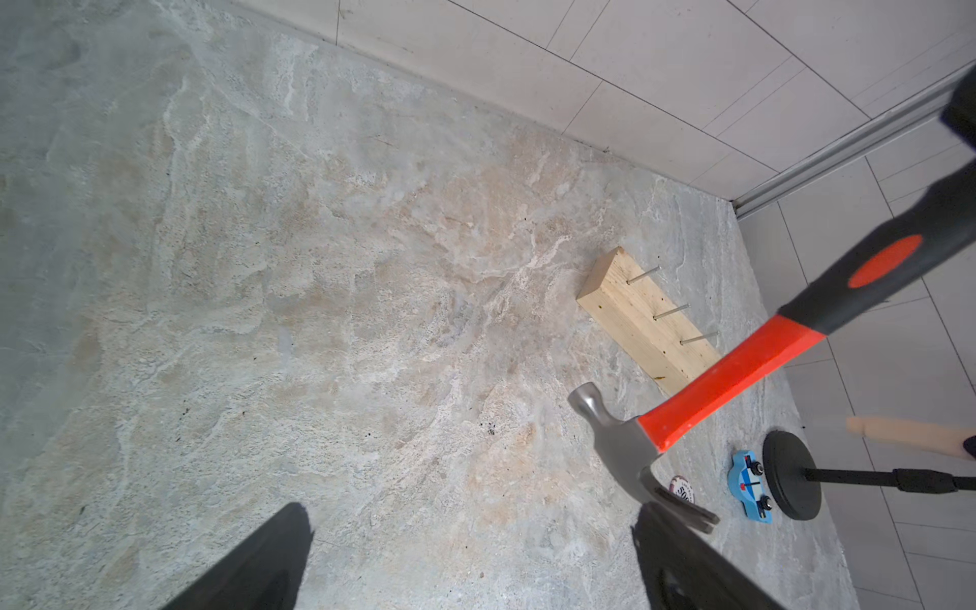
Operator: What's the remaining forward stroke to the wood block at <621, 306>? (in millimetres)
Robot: 294 millimetres
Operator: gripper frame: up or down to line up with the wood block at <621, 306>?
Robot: down
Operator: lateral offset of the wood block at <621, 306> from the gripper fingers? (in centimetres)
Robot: 17.1 centimetres right
